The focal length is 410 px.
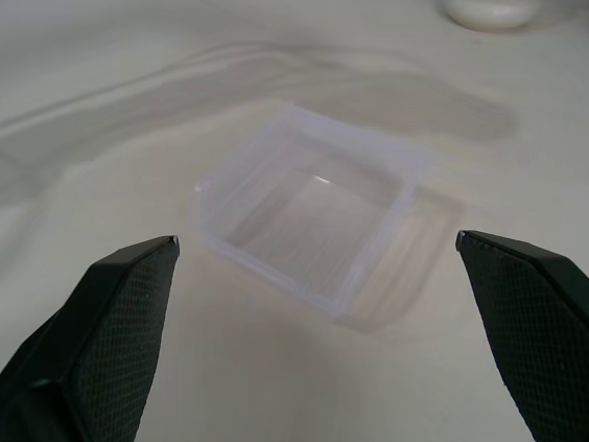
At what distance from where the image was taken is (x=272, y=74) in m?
0.381

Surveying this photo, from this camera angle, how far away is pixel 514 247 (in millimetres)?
85

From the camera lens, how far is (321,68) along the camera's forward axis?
38.7cm

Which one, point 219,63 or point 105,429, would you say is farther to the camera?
point 219,63

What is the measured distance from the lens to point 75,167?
1.001 ft

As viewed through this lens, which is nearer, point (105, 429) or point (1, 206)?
point (105, 429)

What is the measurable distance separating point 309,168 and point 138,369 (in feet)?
0.758

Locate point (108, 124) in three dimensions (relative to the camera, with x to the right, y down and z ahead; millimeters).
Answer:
(-156, -81, 337)

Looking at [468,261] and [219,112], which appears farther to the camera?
[219,112]

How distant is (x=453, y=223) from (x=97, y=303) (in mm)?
232

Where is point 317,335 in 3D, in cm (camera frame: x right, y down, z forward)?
(1.1, 5.6, 20.3)

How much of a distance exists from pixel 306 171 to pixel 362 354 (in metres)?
0.141

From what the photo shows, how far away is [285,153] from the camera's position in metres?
0.305

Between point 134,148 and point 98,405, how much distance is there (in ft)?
0.934

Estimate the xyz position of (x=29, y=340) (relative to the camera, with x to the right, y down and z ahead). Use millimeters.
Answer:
(-40, 18, 61)

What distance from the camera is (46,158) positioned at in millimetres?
314

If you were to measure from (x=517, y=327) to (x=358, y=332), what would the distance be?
13.1 cm

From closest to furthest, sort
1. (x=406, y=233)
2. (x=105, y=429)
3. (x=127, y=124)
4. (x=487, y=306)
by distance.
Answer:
(x=105, y=429), (x=487, y=306), (x=406, y=233), (x=127, y=124)

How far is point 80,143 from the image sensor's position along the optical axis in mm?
324

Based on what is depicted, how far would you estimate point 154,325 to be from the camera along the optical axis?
0.085 metres

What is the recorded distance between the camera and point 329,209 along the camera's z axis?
270mm

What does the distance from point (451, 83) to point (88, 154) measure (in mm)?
313

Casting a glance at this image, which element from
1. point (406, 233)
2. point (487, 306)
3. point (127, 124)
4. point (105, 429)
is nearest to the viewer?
point (105, 429)
